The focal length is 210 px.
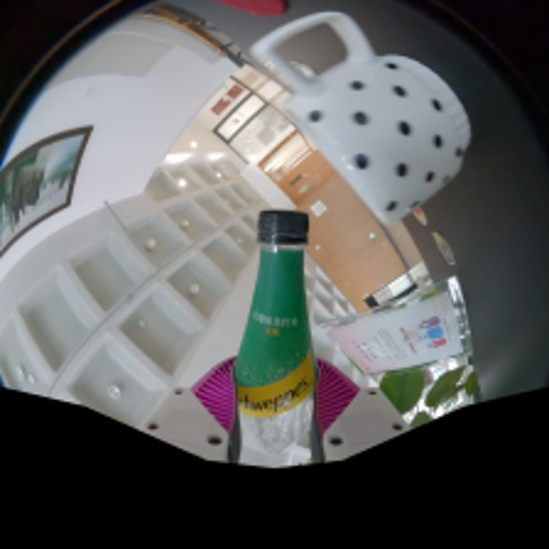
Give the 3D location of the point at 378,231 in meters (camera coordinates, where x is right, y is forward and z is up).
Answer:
(3.707, 6.932, 1.513)

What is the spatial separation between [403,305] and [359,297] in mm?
8816

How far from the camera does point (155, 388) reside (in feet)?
6.409

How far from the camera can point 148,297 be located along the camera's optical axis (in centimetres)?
271.3

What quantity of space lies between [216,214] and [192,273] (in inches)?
88.93

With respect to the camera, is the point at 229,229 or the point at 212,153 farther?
the point at 212,153

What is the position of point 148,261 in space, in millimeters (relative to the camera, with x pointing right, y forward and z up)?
(-1931, 2865, 198)

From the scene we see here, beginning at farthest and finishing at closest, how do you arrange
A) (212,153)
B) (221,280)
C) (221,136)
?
(221,136)
(212,153)
(221,280)

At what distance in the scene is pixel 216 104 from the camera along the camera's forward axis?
20.984 ft

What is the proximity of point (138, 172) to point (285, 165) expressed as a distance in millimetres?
5760

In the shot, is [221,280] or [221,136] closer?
[221,280]

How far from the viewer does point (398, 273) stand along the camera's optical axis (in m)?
7.491

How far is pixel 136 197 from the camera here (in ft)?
10.358

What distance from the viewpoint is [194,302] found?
3.342 metres

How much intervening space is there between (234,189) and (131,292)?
5.307 meters

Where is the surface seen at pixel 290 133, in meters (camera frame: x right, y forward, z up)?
(0.568, 6.577, 5.103)

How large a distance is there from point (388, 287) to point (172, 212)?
812.0 cm

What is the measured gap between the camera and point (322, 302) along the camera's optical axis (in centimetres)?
692.3

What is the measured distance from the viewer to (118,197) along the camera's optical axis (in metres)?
2.694

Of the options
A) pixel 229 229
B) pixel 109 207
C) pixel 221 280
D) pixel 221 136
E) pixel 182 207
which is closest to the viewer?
pixel 109 207

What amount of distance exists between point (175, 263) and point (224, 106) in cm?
731.9

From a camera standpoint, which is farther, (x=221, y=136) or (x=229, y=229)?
(x=221, y=136)

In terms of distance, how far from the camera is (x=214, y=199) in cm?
541.3
